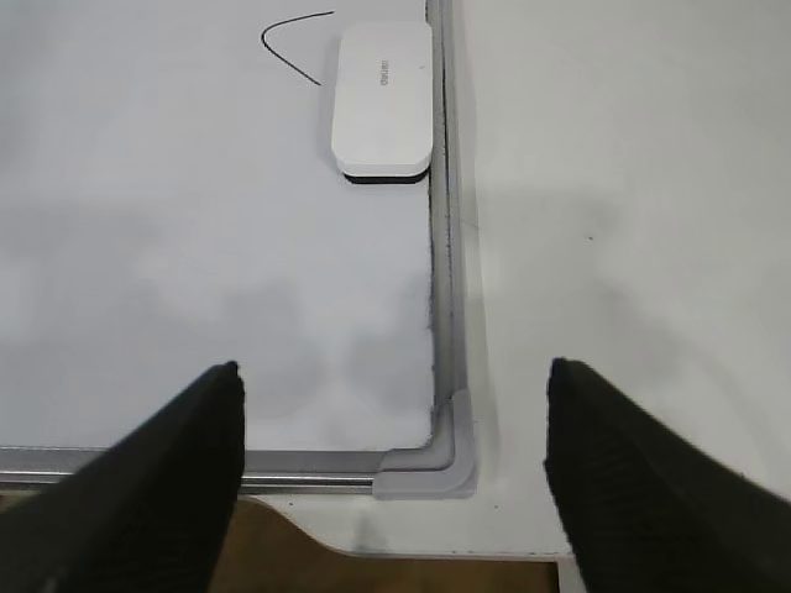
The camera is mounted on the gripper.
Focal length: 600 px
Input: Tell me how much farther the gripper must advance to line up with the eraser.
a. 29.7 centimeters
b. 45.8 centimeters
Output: a
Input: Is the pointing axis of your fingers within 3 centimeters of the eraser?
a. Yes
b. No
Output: a
